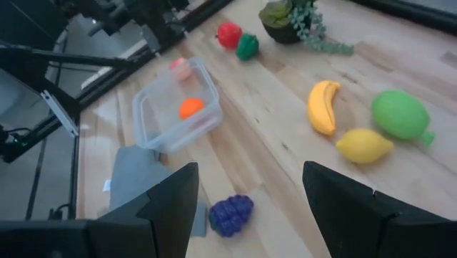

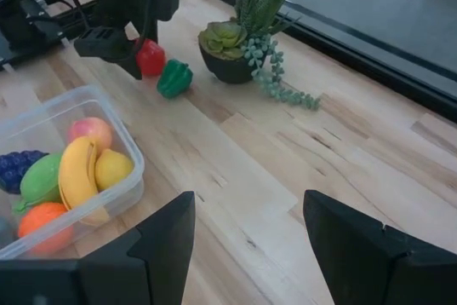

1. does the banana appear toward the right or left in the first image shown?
Right
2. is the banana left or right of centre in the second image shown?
Left
